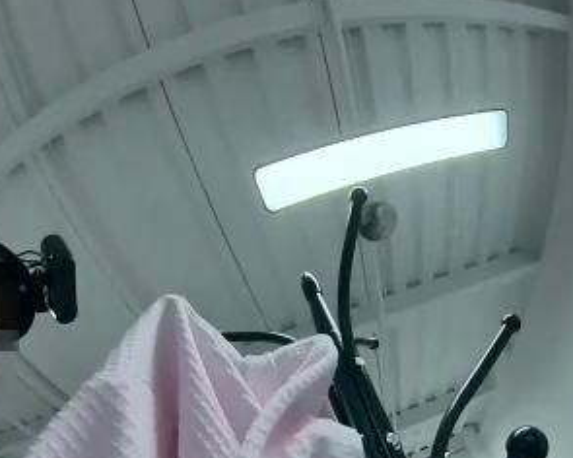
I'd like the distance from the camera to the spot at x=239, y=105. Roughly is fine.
I'd estimate 145 cm.

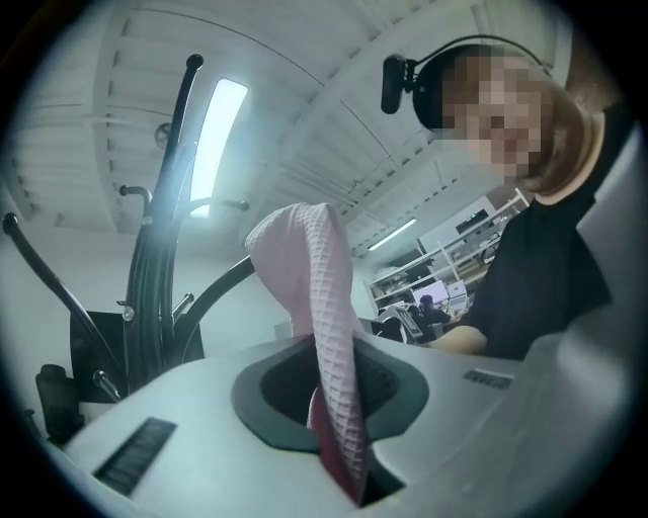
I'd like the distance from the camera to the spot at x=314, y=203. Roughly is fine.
I'd estimate 215 cm.

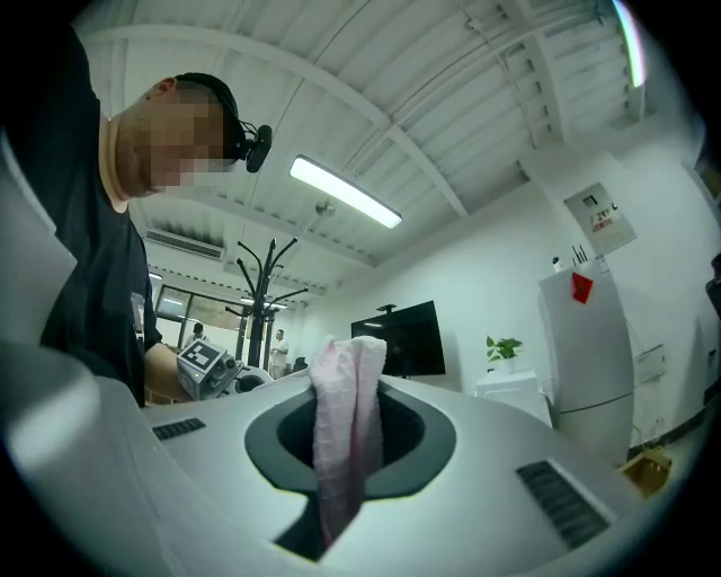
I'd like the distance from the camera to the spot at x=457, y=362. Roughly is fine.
I'd estimate 155 cm.

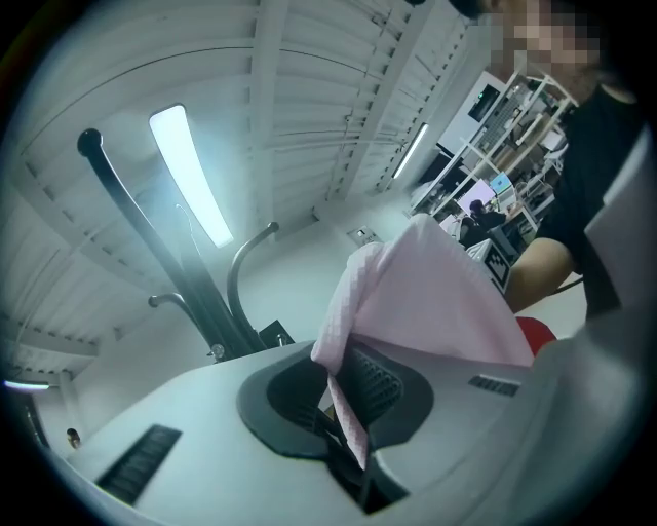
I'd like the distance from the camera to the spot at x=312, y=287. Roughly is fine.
I'd estimate 208 cm.

